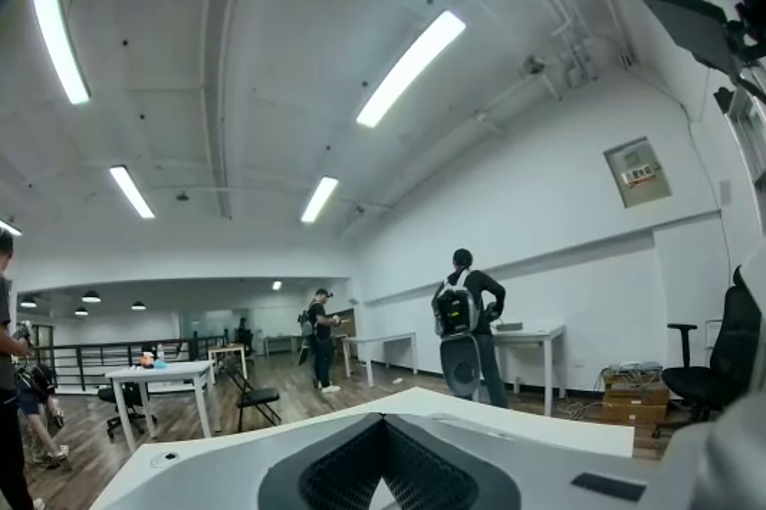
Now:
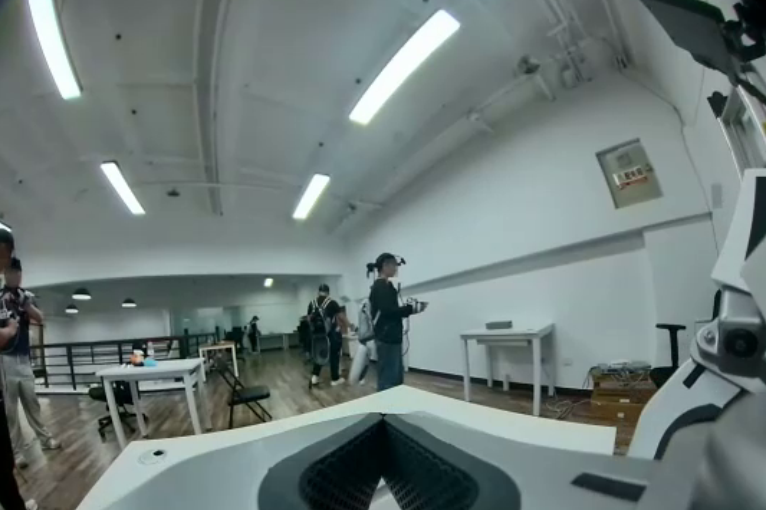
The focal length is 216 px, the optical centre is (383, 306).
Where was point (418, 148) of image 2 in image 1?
[426, 150]
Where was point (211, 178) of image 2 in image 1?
[220, 182]
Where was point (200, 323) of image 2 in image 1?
[209, 326]
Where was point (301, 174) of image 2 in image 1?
[309, 178]
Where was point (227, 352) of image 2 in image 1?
[236, 355]
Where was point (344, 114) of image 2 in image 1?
[351, 117]
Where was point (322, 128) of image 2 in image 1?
[329, 131]
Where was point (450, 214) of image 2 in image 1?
[459, 216]
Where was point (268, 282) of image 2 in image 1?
[276, 285]
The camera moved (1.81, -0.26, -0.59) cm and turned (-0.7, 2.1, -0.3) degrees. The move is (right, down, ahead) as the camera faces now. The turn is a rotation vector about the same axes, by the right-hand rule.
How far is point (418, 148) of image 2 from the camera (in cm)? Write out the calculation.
Match in image 1: (426, 150)
Lens distortion: too large to triangulate
Depth by eye ≈ 252.4 cm
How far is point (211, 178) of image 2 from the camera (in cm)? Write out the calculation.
Match in image 1: (220, 182)
Lens distortion: too large to triangulate
Depth by eye ≈ 266.2 cm
